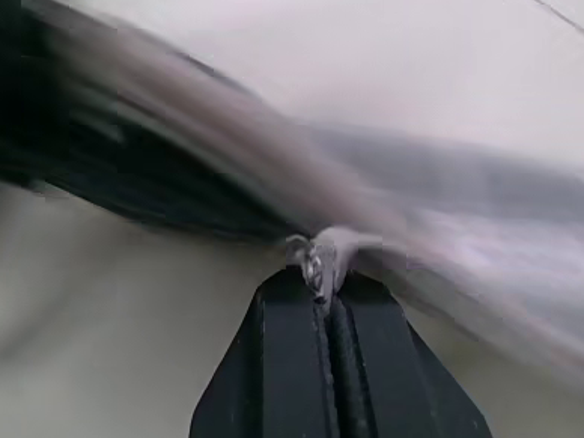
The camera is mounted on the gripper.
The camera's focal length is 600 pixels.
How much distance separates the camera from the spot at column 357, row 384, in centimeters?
6.6 centimeters
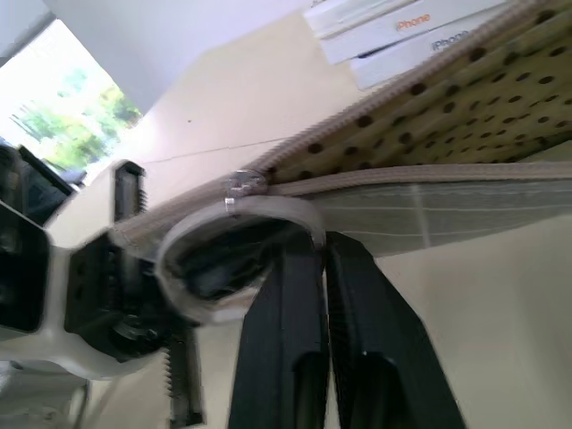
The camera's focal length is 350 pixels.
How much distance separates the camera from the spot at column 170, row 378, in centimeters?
15.3 centimeters
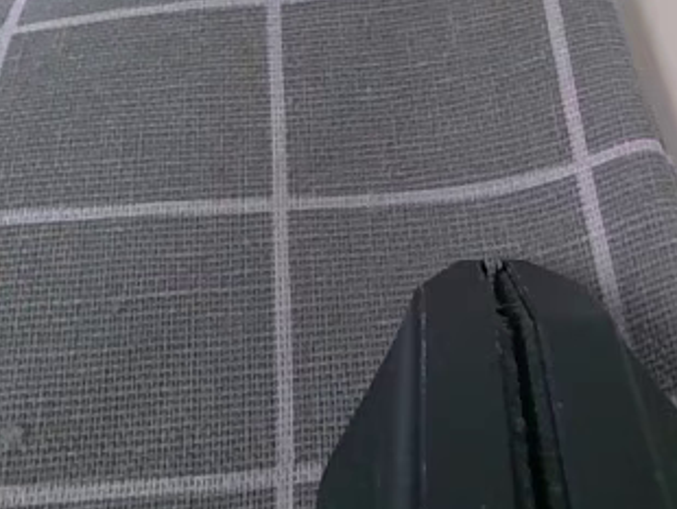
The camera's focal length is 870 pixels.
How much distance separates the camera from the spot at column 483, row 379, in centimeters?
7.1 centimeters
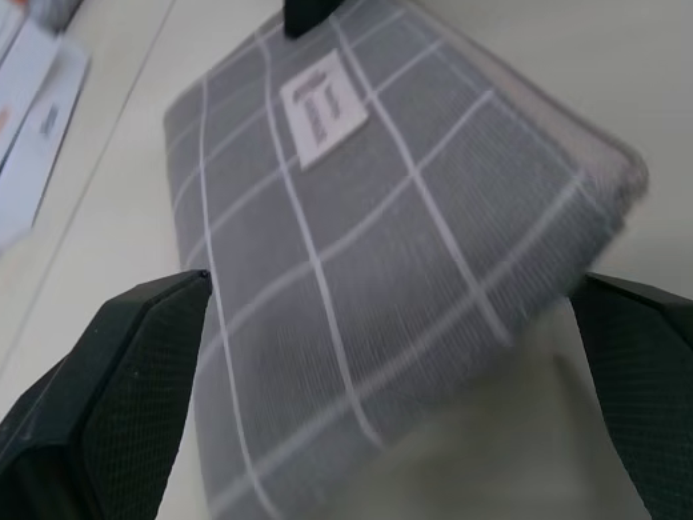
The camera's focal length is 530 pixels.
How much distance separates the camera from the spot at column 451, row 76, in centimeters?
13.1 centimeters
